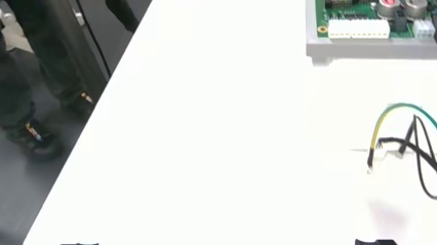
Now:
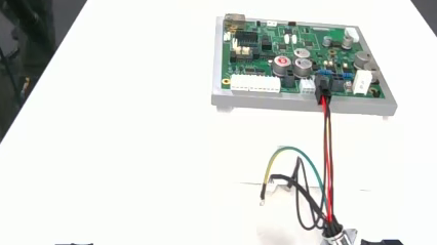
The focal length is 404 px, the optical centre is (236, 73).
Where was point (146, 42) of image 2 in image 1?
[228, 7]
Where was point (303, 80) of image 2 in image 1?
[417, 21]
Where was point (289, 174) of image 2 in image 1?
[403, 137]
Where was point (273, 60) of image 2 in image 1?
[377, 3]
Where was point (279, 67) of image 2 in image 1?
[386, 8]
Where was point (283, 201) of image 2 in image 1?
[396, 168]
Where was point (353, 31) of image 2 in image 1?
out of view
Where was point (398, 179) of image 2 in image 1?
out of view
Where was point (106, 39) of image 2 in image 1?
[187, 7]
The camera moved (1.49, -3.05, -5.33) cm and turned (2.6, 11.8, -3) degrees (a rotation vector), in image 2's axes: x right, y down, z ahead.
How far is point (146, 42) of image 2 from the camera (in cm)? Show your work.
Match in image 1: (228, 7)
Lens distortion: small
With the camera's turn undone = (228, 7) rotated by (-2.6, -11.8, 3) degrees = (147, 22)
Disparity in y = 22 - 42 = -20 px
Pixels from centre = 22 - 73 = -51 px
Depth = (focal length * move down - pixels from centre * move ahead) / disparity = (404 * (-3.05) - (-51) * (-5.33)) / (-20) = (-1232.2 - 271.83) / (-20) = -1504.03 / (-20) = 75.2 cm
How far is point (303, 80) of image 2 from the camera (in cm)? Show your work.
Match in image 1: (417, 21)
Lens distortion: small
With the camera's turn undone = (417, 21) rotated by (-2.6, -11.8, 3) degrees = (326, 49)
Disparity in y = 49 - 80 = -31 px
Pixels from centre = 49 - 73 = -24 px
Depth = (focal length * move down - pixels from centre * move ahead) / disparity = (404 * (-3.05) - (-24) * (-5.33)) / (-31) = (-1232.2 - 127.92) / (-31) = -1360.12 / (-31) = 43.9 cm
